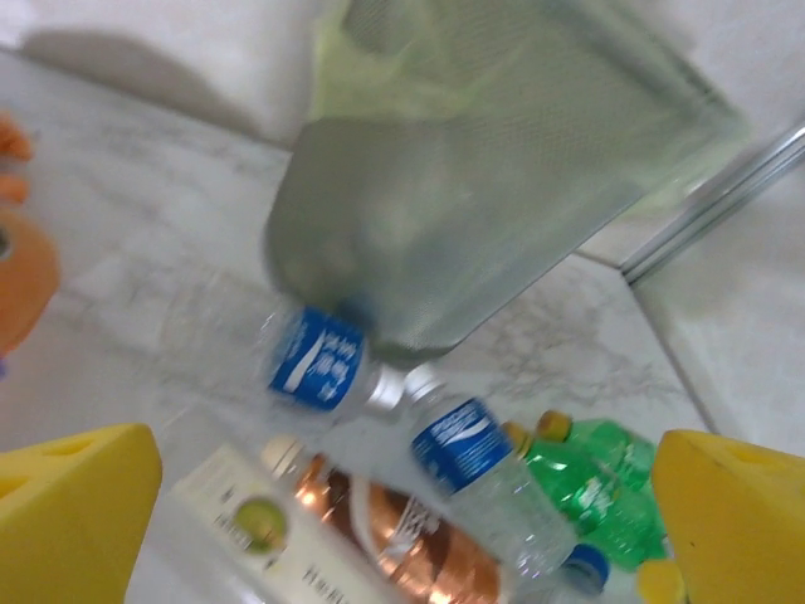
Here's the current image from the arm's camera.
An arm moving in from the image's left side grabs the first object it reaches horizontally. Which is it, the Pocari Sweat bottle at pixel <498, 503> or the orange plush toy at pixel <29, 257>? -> The orange plush toy
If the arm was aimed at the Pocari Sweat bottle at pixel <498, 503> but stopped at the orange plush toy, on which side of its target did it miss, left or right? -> Left
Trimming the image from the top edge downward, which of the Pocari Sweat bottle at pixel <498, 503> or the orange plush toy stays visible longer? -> The Pocari Sweat bottle
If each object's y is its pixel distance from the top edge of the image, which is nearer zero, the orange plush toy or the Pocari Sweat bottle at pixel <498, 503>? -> The orange plush toy
